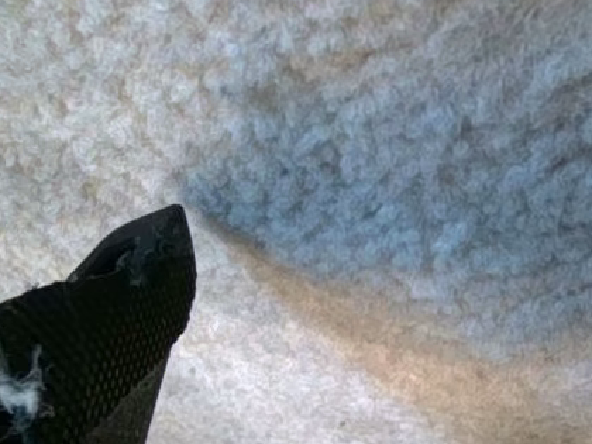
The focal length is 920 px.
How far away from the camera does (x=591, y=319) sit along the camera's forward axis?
146mm

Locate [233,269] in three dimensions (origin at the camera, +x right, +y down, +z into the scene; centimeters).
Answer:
(-1.0, 0.9, 16.7)

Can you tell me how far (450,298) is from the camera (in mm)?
153

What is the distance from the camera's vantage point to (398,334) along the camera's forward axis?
6.77 inches

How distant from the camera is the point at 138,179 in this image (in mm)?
154

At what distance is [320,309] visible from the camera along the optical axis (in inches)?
6.72

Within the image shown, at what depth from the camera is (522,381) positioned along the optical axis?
0.574ft

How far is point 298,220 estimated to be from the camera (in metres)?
0.143

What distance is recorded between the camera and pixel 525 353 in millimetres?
164

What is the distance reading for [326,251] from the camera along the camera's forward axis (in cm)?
15.1
